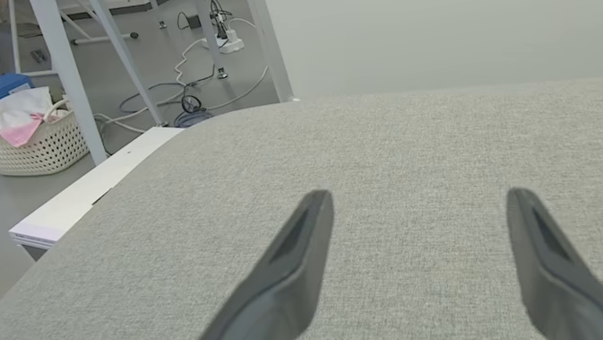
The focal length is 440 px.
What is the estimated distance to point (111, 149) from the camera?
1.45m

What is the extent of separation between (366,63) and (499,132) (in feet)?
1.34

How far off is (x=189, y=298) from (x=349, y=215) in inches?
4.26

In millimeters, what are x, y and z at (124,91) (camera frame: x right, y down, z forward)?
(-680, -312, 1902)

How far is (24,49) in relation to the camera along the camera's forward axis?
2.60 metres

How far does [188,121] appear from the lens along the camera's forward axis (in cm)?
149.8

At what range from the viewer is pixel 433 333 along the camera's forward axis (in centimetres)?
20.3

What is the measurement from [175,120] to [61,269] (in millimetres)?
1196

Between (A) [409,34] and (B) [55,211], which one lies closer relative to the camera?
(A) [409,34]

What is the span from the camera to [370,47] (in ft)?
2.23

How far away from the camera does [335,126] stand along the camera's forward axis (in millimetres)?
406

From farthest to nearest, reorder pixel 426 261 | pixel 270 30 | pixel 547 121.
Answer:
1. pixel 270 30
2. pixel 547 121
3. pixel 426 261

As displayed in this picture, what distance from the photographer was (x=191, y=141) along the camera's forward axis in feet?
1.59

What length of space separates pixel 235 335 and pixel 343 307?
0.567ft

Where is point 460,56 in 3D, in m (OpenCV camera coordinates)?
(0.242, -0.177, 0.635)

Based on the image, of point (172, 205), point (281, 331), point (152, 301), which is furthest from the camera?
point (172, 205)

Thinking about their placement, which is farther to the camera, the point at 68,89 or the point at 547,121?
the point at 68,89

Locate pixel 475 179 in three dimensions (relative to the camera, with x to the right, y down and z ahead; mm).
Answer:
(117, 6, 279)

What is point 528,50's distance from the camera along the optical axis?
593mm

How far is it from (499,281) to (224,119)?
1.231 feet

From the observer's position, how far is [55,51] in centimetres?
107.8

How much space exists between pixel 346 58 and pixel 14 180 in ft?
4.02

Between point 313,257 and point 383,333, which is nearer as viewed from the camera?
point 313,257
